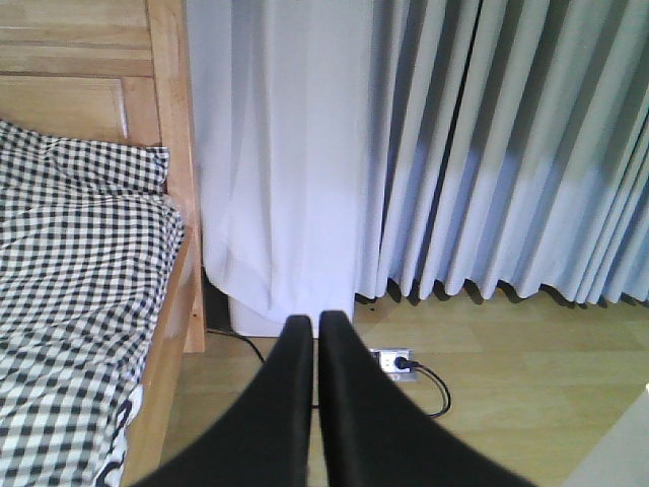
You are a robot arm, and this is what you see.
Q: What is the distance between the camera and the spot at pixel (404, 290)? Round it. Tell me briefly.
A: Depth: 1.6 m.
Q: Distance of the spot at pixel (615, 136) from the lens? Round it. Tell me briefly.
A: Looks like 1.4 m.
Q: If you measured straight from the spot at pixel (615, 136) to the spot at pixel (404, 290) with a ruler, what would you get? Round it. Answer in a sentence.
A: It's about 0.7 m.
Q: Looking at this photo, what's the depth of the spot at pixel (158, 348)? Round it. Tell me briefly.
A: Looks like 0.8 m.
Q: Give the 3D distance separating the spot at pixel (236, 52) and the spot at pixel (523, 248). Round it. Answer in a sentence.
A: I get 1.1 m.
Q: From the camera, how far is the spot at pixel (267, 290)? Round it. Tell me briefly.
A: 1.3 m.
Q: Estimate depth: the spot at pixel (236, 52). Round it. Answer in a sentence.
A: Its depth is about 1.1 m.
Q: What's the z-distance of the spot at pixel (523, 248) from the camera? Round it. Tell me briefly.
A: 1.6 m, roughly.
